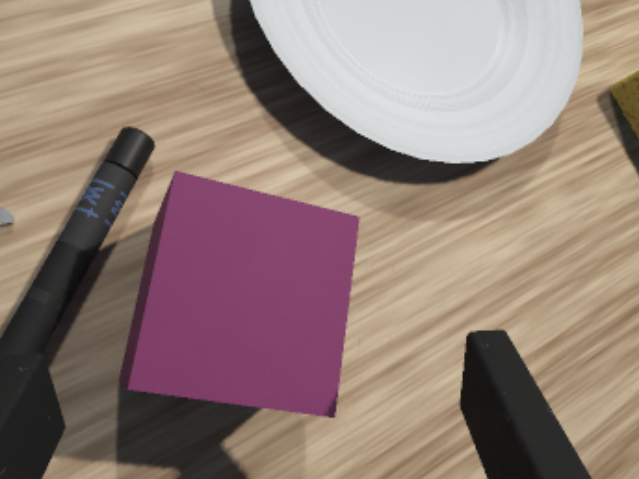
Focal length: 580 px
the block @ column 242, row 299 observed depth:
13.8 cm
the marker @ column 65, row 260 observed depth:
16.8 cm
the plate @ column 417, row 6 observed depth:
24.5 cm
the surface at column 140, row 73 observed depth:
20.0 cm
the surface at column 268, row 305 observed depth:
14.0 cm
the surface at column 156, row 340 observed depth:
12.9 cm
